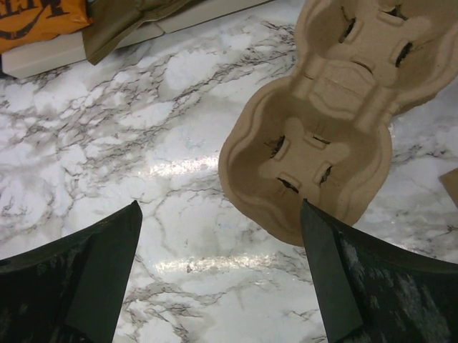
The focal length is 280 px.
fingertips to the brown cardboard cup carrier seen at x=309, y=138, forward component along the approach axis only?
8.5 centimetres

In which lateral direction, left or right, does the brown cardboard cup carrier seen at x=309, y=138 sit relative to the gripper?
Right

